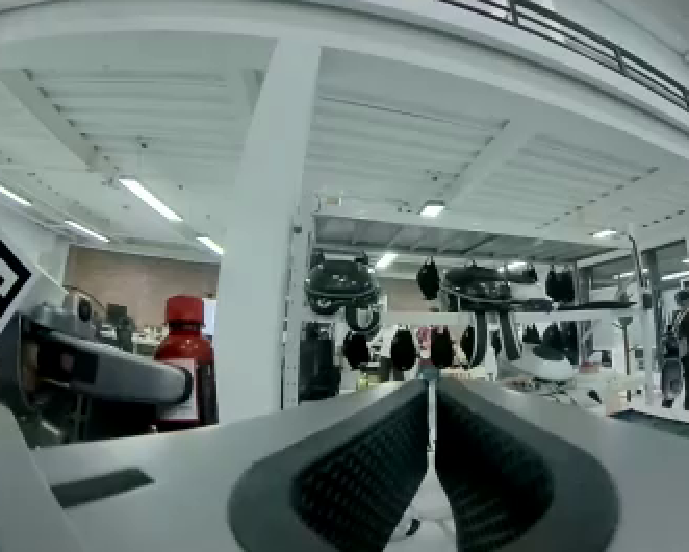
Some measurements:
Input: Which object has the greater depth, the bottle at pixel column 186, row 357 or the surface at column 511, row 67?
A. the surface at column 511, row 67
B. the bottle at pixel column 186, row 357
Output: A. the surface at column 511, row 67
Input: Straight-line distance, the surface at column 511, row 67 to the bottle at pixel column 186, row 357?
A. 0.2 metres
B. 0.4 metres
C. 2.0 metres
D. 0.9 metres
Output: C. 2.0 metres
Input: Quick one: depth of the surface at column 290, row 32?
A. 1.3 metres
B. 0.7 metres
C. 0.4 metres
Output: A. 1.3 metres
